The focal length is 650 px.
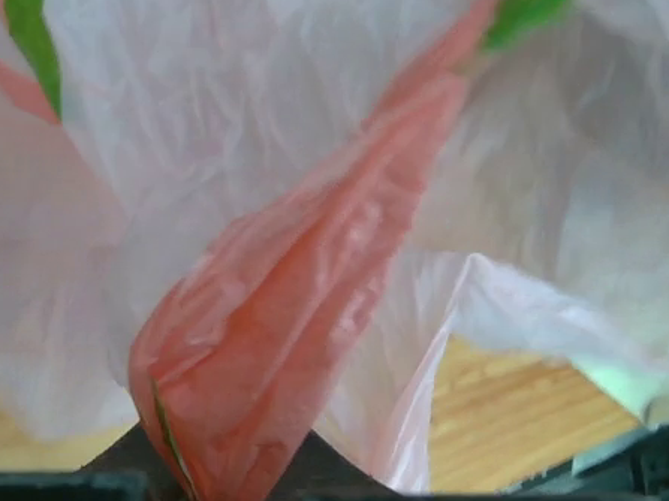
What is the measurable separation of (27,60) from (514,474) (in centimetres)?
36.3

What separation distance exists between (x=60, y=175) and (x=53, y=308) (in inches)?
2.44

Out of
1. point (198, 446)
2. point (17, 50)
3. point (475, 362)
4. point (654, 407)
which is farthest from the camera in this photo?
point (654, 407)

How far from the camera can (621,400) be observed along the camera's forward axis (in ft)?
1.536

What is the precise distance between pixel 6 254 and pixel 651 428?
0.438 meters

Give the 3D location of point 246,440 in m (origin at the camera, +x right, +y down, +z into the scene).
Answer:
(-0.012, 0.026, 0.088)

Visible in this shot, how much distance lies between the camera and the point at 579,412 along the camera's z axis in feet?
1.471

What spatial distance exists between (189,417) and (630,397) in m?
0.445

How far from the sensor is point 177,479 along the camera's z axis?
7.4 cm

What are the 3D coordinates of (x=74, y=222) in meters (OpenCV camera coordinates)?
(-0.121, -0.013, 0.286)

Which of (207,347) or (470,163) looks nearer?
(207,347)

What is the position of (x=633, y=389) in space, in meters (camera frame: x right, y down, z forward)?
(0.200, 0.095, 0.470)

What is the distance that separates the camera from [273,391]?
9.8 centimetres

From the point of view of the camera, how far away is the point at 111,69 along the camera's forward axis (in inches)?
11.22

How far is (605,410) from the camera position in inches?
18.18

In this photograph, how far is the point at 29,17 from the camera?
0.271 meters

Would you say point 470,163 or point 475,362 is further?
point 475,362

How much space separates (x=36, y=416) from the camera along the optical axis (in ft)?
0.883

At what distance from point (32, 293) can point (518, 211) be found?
0.225 metres

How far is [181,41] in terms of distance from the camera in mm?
296

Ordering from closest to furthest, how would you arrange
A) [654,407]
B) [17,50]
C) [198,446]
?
[198,446] < [17,50] < [654,407]

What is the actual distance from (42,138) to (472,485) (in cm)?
31.3
